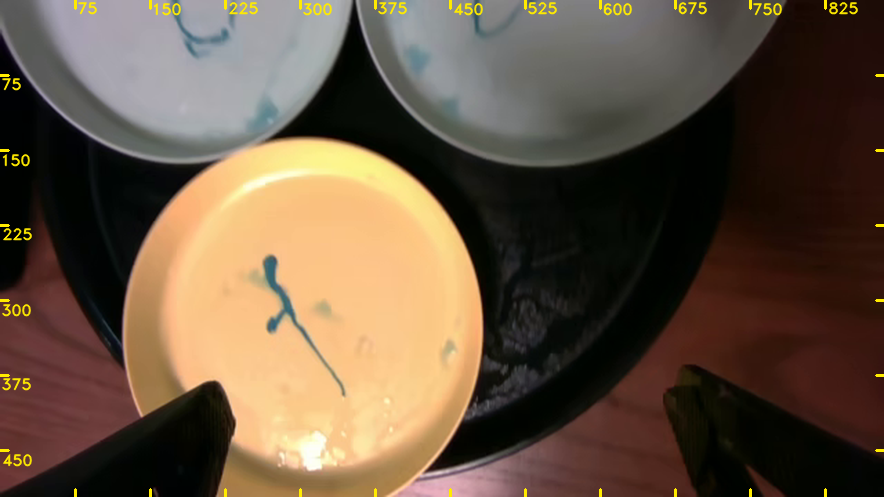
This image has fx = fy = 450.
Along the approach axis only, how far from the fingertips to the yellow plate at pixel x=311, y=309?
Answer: 12.7 centimetres
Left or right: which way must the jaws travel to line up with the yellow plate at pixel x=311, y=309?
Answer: left
